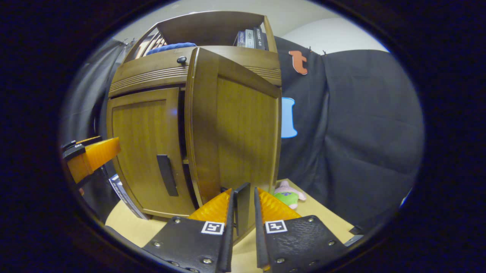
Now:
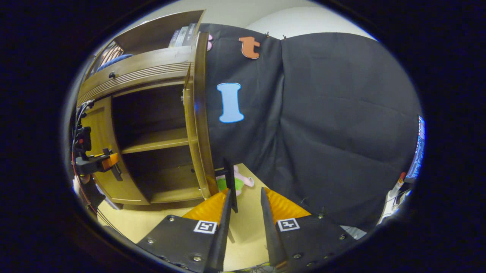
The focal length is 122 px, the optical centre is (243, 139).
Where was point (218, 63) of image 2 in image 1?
hidden
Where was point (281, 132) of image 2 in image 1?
[324, 148]
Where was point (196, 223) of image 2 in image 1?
on the gripper
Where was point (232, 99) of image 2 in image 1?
[288, 114]
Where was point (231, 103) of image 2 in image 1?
[288, 119]
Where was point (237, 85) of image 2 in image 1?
[292, 101]
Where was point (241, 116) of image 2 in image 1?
[295, 132]
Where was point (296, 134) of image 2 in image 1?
[339, 151]
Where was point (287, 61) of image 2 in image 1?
[331, 79]
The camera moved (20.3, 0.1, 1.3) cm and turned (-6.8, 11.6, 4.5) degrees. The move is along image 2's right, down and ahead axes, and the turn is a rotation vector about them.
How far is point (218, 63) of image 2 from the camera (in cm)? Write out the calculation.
Same point in image 1: hidden, so can't triangulate
Depth ≈ 69.1 cm
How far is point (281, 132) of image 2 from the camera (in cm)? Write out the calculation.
Same point in image 1: (324, 148)
Lens distortion: too large to triangulate
Depth ≈ 106.5 cm
